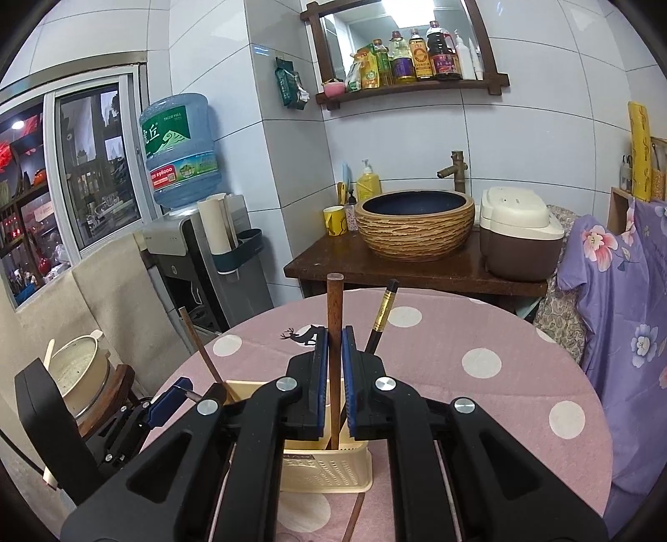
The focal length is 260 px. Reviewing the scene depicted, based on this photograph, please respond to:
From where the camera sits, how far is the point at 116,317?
0.689 m

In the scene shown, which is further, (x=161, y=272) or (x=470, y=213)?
(x=161, y=272)

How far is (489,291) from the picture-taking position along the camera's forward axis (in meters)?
0.550

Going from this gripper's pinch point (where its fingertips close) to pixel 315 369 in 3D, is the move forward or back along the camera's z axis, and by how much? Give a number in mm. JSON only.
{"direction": "back", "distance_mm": 41}

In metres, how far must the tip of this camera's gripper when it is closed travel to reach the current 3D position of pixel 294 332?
0.406

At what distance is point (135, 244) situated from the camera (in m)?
0.768

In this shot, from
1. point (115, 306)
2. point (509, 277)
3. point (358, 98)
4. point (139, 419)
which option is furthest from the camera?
point (358, 98)

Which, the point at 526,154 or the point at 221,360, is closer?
the point at 221,360

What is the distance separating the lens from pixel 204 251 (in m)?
0.719

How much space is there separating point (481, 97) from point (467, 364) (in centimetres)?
90.9

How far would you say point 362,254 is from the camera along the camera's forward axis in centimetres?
80.9

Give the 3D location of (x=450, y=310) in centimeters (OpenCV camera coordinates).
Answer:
(23.8, 8.5, 48.4)

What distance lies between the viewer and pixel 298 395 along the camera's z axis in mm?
75

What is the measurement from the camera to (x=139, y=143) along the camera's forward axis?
722 mm

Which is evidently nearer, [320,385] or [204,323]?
[320,385]

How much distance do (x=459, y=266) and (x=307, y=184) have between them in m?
0.611

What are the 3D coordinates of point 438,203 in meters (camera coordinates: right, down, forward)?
(0.367, -0.232, 0.835)

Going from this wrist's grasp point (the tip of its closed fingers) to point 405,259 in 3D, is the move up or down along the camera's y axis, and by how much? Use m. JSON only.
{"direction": "up", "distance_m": 0.065}

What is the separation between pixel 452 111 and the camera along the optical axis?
751 millimetres

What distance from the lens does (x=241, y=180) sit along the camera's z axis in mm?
821

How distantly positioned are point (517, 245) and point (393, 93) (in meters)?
0.738

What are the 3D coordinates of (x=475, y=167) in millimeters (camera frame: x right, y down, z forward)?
(540, -387, 817)

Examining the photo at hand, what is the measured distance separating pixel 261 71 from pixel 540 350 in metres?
1.028

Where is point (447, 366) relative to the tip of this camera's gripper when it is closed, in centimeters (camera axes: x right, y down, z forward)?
(18.2, 12.0, 23.4)

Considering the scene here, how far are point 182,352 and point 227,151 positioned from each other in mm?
861

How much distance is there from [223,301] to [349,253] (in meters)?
0.456

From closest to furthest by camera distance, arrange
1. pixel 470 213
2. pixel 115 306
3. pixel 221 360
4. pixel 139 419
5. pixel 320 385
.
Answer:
pixel 320 385
pixel 139 419
pixel 221 360
pixel 470 213
pixel 115 306
